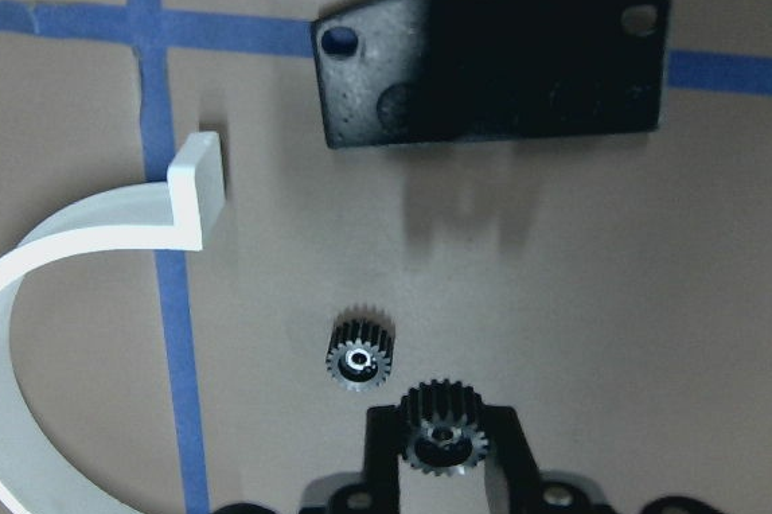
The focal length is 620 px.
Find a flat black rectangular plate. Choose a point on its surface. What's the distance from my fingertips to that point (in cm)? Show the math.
Where the fingertips would meet: at (440, 445), depth ≈ 16.0 cm
Flat black rectangular plate: at (490, 63), depth ≈ 15.6 cm
Forward = object depth − fingertip depth = 15.6 − 16.0 = -0.4 cm
Right of the fingertips ≈ 1.2 cm
Down from the fingertips ≈ -9.7 cm
Distance = √(forward² + right² + down²) = √((-0.4)² + 1.2² + (-9.7)²) = 9.8 cm
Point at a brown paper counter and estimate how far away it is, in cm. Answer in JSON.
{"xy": [657, 300], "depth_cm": 19.6}
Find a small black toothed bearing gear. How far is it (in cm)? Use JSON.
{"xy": [441, 440], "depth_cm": 15.1}
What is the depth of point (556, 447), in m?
0.23
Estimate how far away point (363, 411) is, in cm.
22.3
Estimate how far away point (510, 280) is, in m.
0.20
